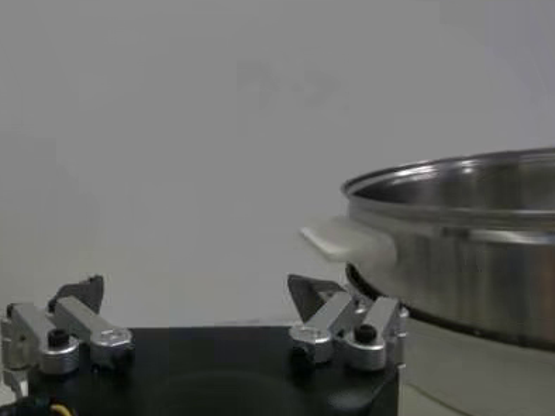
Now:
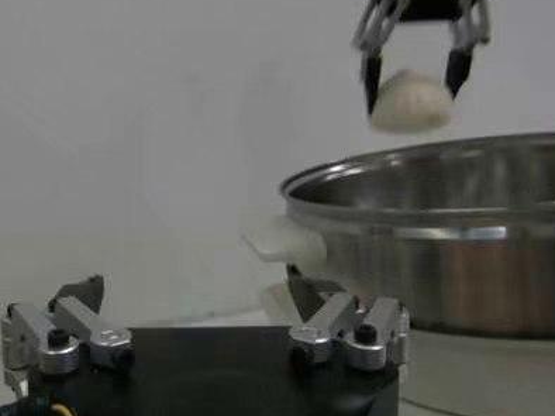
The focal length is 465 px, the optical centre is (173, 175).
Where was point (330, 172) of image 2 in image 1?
[389, 177]
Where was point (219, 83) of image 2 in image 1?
[272, 85]
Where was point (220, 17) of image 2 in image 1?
[276, 18]
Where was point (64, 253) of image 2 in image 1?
[108, 248]
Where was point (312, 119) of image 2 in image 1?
[366, 124]
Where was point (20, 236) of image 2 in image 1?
[66, 229]
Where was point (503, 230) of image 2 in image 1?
out of view
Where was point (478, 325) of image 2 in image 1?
out of view
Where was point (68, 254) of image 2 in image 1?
[112, 250]
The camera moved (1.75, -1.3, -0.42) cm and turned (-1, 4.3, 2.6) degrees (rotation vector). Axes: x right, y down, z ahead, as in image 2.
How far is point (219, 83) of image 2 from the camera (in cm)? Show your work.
In image 1: (272, 85)
Lens distortion: small
With the camera's turn undone = (272, 85) rotated by (1, -4.3, -2.6) degrees = (232, 74)
Disparity in x = 232 - 219 = 13 px
Pixels from centre = 232 - 173 = 59 px
Depth = (focal length * move right - pixels from centre * move ahead) / disparity = (465 * 1.75 - 59 * (-0.42)) / 13 = (813.75 - (-24.78)) / 13 = 838.53 / 13 = 64.5 cm
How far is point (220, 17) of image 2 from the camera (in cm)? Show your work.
In image 1: (276, 18)
Lens distortion: small
With the camera's turn undone = (276, 18) rotated by (1, -4.3, -2.6) degrees = (233, 7)
Disparity in x = 233 - 220 = 13 px
Pixels from centre = 233 - 173 = 60 px
Depth = (focal length * move right - pixels from centre * move ahead) / disparity = (465 * 1.75 - 60 * (-0.42)) / 13 = (813.75 - (-25.2)) / 13 = 838.95 / 13 = 64.5 cm
